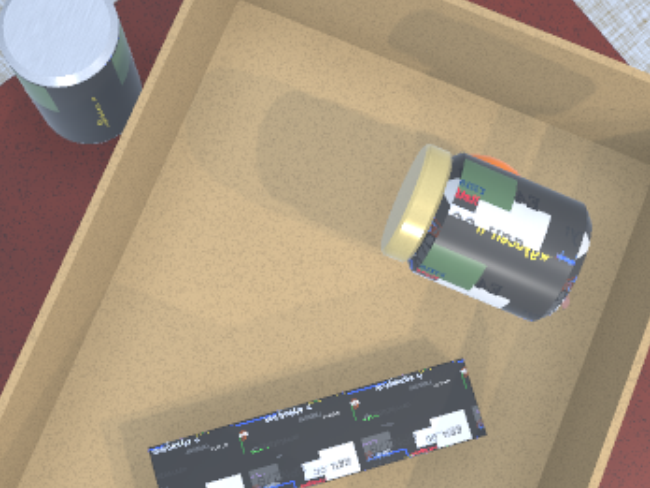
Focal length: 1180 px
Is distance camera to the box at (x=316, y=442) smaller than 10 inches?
No.
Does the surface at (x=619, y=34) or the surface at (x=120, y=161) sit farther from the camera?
The surface at (x=619, y=34).
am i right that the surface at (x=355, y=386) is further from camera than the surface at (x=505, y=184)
Yes.
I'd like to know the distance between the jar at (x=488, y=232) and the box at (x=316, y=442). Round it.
7 inches.
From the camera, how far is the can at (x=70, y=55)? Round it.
25 inches.
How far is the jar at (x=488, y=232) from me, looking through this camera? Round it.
24 inches.
